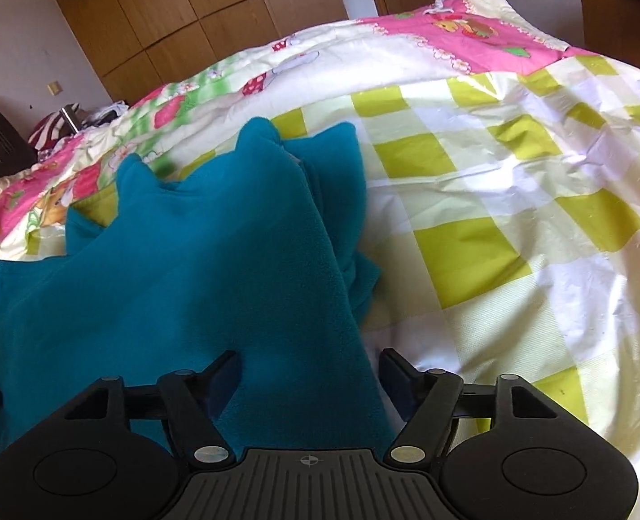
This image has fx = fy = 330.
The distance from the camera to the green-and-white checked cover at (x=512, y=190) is 20.7 centimetres.
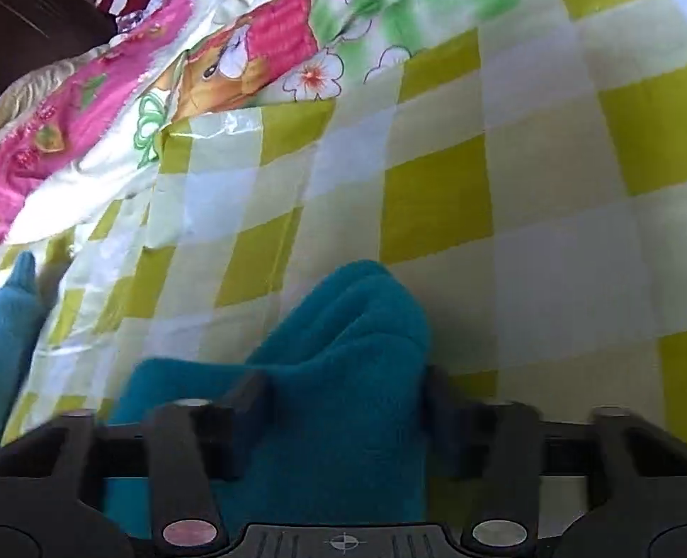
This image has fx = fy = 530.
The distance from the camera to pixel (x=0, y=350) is 44.3 centimetres.
